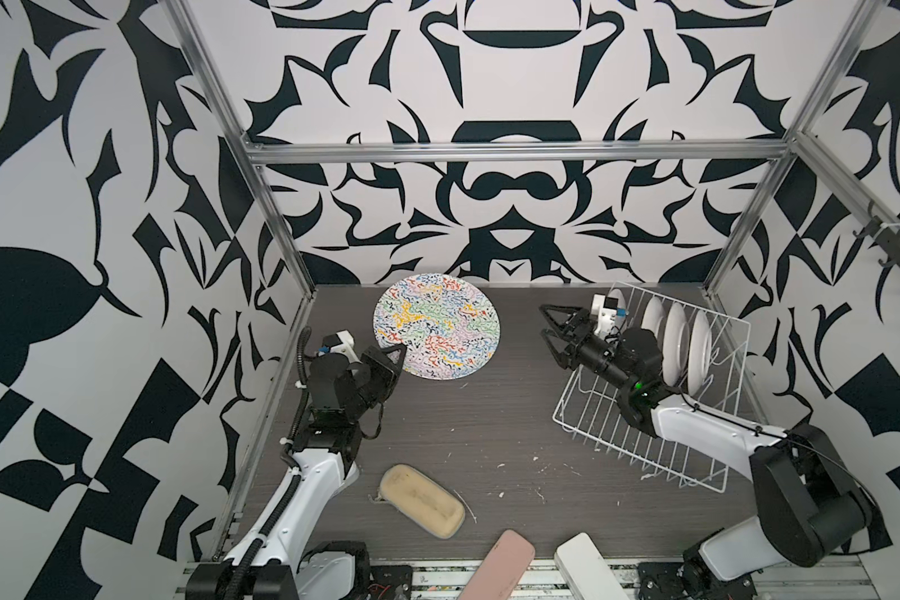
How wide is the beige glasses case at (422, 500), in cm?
8.2
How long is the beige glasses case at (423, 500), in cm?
18.7
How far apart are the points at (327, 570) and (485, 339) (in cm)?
47.5
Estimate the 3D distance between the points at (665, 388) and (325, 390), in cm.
52.3
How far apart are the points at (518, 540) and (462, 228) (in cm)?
76.4
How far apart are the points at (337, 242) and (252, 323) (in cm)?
31.5
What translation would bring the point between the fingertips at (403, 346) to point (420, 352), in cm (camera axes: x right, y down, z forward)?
3.1, 1.2, 0.3
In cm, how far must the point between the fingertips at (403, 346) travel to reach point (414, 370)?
5.6
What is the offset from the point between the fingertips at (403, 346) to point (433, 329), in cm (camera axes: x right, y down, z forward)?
5.2, -3.3, 3.8
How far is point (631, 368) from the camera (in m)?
0.68
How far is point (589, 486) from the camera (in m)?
0.87
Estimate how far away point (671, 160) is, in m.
1.00
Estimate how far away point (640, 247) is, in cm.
121.1
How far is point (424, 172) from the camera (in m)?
1.02
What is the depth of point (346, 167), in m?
1.00
